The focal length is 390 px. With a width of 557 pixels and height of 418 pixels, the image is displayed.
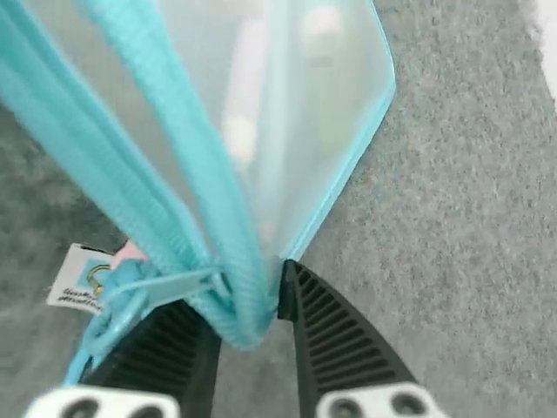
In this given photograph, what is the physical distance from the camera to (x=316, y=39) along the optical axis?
0.230 m

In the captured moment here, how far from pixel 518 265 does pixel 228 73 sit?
0.221 meters

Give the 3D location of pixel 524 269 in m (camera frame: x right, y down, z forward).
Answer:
(0.160, 0.040, 0.264)

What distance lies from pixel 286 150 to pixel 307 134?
18mm

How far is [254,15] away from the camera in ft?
0.683

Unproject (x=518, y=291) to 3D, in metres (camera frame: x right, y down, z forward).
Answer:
(0.153, 0.054, 0.260)

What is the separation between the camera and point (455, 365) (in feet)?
0.767

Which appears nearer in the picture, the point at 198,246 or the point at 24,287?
the point at 198,246

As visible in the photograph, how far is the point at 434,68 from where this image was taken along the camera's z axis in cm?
25.0

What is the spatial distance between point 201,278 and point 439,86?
21.4 cm

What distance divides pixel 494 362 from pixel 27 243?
263 millimetres

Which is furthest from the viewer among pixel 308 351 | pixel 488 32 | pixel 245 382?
pixel 488 32

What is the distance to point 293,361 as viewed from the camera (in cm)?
19.4

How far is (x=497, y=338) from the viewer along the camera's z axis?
0.817ft

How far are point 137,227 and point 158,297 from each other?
0.68 inches

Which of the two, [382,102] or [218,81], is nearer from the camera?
[218,81]

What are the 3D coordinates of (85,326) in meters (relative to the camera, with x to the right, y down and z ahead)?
(-0.081, 0.047, 0.159)

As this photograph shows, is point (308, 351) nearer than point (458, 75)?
Yes

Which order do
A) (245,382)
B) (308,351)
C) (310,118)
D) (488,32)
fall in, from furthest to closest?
1. (488,32)
2. (310,118)
3. (245,382)
4. (308,351)

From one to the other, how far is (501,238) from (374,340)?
20.3 centimetres

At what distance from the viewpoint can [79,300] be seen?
0.158m

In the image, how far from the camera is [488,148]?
0.262 meters

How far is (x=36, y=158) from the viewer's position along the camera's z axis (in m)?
0.158
